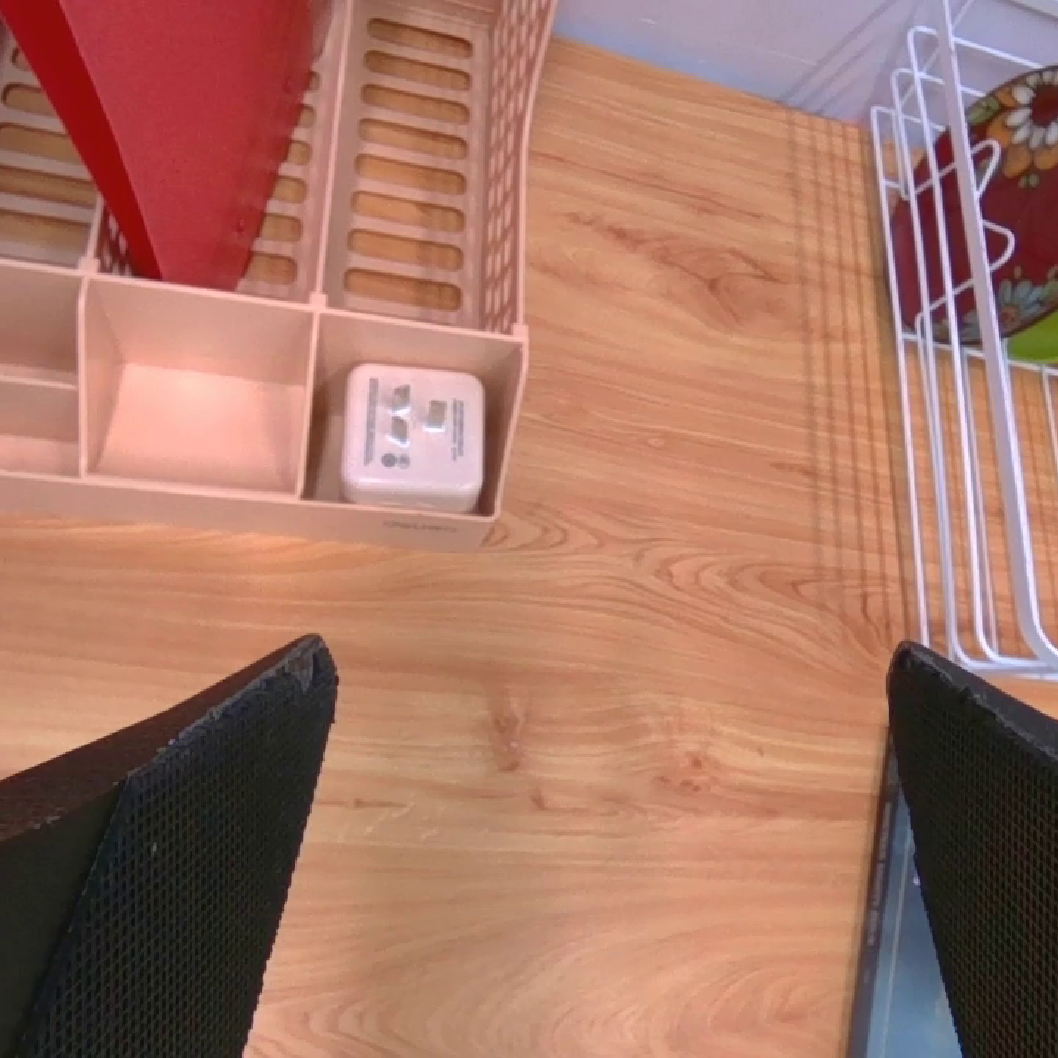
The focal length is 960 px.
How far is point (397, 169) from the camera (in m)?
0.500
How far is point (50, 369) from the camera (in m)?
0.396
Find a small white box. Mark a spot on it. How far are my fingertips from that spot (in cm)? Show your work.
Where the fingertips would meet: pixel (608, 660), depth ≈ 14.9 cm
Small white box: pixel (413, 437), depth ≈ 38.9 cm
Forward = object depth - fingertip depth = 38.9 - 14.9 = 24.0 cm
Right of the fingertips ≈ -8.0 cm
Down from the fingertips ≈ -6.0 cm
Total distance = √(forward² + right² + down²) = √(24.0² + (-8.0)² + (-6.0)²) = 26.0 cm
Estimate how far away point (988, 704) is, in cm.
11.0
